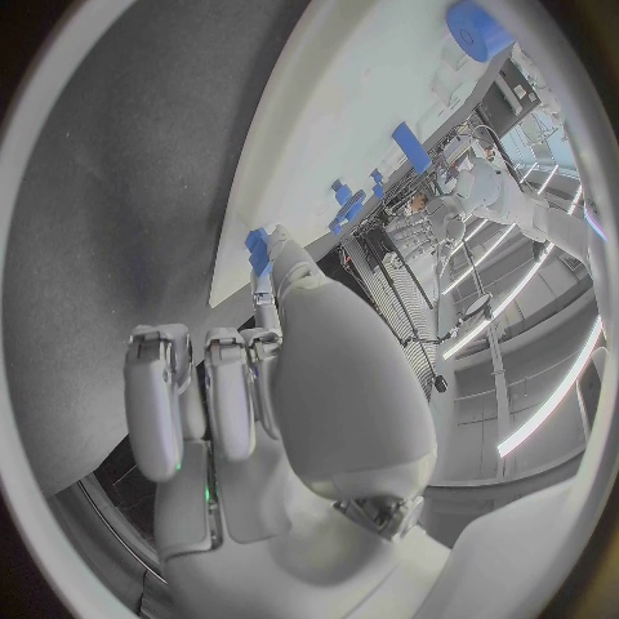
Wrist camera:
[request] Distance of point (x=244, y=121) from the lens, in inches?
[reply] 2.1
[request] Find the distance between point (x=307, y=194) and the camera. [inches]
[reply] 4.3
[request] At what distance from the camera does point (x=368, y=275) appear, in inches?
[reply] 48.6
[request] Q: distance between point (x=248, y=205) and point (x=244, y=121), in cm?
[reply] 3.5
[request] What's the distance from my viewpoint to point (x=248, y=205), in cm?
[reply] 8.3
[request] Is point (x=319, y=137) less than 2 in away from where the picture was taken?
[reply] No.
